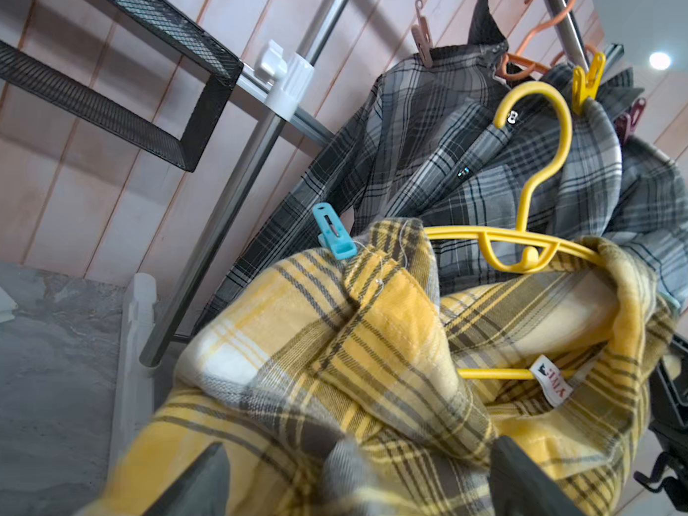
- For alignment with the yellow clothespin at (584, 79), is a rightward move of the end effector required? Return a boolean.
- True
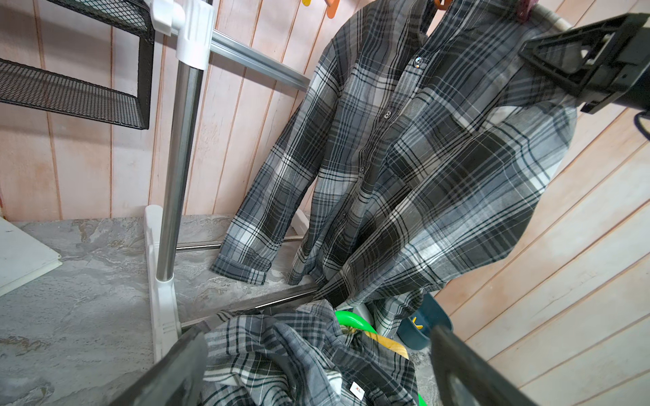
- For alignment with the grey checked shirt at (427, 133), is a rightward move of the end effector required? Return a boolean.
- True
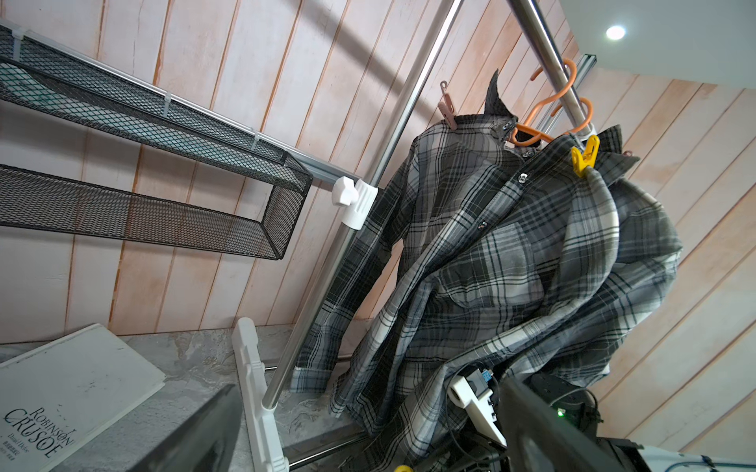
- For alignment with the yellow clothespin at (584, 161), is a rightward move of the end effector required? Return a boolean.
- True
